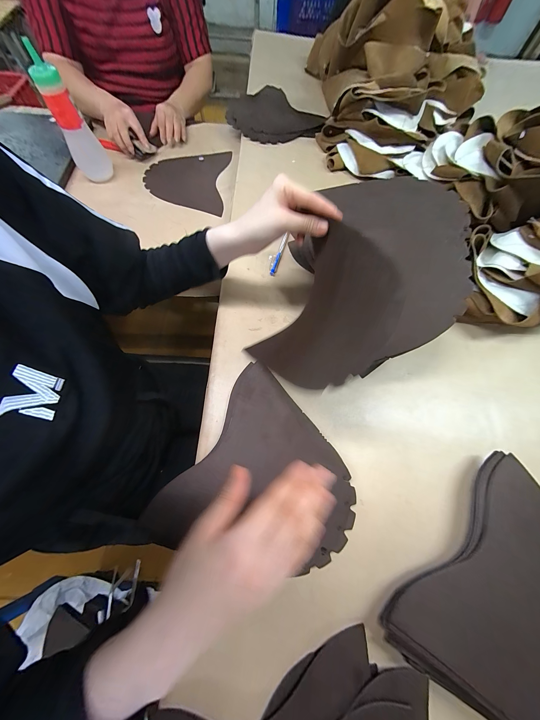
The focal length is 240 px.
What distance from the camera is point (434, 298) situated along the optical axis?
315 mm

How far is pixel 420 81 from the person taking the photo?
19.24 inches

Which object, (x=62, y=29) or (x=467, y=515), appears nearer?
(x=467, y=515)

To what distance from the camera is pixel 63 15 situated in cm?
56.0

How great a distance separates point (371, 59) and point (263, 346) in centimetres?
65.8

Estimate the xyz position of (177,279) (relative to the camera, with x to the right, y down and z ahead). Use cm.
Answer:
(-14.4, -12.5, 37.5)

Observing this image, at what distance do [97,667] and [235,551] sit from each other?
121 millimetres

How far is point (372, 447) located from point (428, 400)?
0.12 m

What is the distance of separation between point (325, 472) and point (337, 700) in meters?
0.23

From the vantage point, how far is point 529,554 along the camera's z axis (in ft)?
0.84

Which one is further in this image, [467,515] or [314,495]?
[467,515]

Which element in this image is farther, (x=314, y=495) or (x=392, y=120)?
(x=392, y=120)

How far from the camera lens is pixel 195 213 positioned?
0.55m

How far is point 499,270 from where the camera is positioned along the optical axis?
400 mm

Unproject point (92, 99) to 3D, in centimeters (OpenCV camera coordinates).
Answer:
(-42.3, -62.0, 57.3)

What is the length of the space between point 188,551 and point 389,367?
351mm

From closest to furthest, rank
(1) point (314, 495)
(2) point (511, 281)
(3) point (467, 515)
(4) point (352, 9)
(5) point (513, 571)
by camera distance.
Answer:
(1) point (314, 495) < (5) point (513, 571) < (3) point (467, 515) < (2) point (511, 281) < (4) point (352, 9)

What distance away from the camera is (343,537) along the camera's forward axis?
28.9cm

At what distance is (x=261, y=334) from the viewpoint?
0.40 meters

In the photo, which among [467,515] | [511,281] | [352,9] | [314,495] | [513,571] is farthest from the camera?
[352,9]

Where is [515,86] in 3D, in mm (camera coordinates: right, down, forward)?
(805, -898, 789)

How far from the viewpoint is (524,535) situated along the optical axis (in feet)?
0.87

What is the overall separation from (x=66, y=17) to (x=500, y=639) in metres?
1.32
